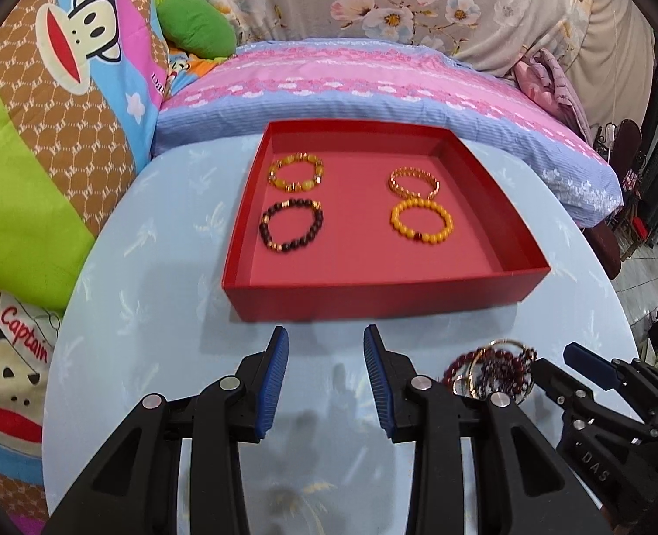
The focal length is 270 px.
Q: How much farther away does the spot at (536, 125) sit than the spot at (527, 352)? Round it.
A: 13 inches.
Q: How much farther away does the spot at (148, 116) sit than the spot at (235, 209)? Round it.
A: 3 inches.
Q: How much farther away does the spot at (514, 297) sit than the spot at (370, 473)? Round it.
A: 2 inches.
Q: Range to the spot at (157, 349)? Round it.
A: 7 inches.
